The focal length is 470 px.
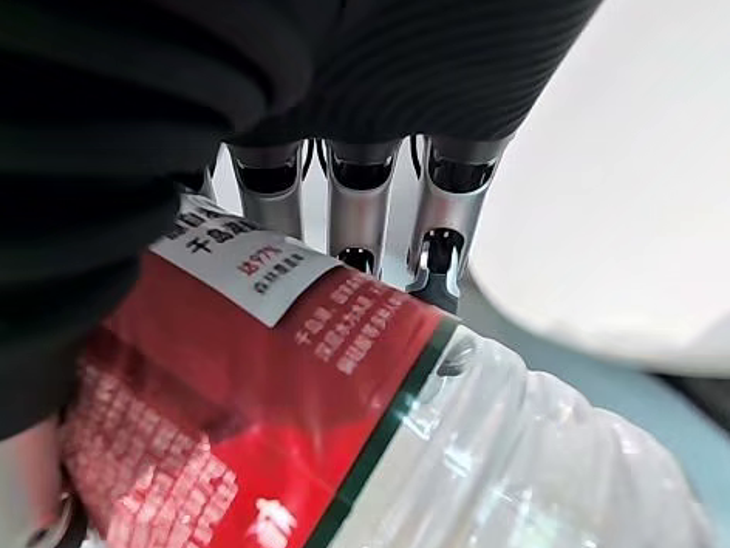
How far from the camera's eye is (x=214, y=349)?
7.4 cm

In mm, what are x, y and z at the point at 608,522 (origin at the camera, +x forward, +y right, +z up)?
(67, 34, -35)

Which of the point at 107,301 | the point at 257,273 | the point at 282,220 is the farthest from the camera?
the point at 282,220

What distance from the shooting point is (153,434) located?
0.225 ft

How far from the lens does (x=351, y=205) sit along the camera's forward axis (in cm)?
14.2

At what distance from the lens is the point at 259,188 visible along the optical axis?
124mm

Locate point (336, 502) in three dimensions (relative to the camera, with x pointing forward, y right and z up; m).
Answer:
(0.065, -0.004, -0.033)

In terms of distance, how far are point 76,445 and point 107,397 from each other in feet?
0.04

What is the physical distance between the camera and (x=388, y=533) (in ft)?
0.21

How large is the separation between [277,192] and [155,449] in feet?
0.25

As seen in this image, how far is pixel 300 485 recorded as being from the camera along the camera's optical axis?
66 millimetres

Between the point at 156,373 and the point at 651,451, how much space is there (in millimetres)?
81

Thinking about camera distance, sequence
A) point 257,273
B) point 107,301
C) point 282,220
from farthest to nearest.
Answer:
1. point 282,220
2. point 257,273
3. point 107,301

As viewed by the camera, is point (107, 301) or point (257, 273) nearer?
point (107, 301)

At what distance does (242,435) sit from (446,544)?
0.03m

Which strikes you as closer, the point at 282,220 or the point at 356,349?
the point at 356,349

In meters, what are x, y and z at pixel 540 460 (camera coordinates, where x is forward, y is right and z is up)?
(0.071, 0.026, -0.028)

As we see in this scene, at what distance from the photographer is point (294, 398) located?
7.1 cm

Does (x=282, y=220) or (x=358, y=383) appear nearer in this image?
(x=358, y=383)

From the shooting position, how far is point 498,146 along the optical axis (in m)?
0.11

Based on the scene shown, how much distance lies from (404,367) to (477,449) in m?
0.02

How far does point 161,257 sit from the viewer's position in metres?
0.08

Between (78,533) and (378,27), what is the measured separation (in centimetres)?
9.9
